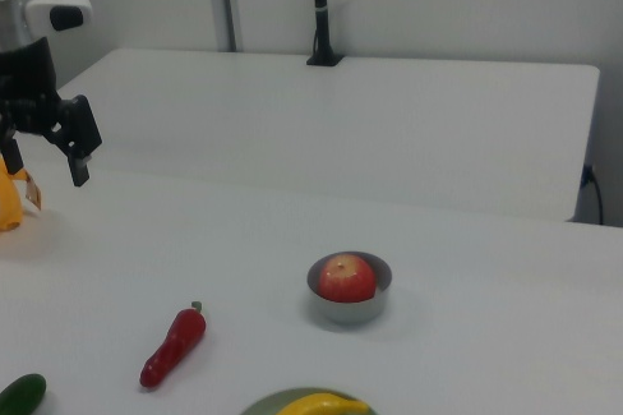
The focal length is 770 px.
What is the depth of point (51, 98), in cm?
80.4
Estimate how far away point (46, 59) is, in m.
0.789
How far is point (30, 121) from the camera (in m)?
0.814
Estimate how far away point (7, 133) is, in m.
0.848
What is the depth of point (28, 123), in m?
0.816
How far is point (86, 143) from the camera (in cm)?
81.1
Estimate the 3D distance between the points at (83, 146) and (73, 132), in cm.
1.8
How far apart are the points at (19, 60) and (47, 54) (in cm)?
3.7
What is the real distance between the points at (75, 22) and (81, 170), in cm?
16.1
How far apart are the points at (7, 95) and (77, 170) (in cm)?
11.3
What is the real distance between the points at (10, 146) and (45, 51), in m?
0.142
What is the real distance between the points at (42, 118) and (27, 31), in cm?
10.0
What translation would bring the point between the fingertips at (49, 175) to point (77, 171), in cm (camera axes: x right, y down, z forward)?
3.8, -0.2, -3.6
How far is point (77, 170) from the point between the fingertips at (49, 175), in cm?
5.3
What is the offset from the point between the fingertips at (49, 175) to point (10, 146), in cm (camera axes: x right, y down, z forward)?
-4.3, -3.3, -0.1
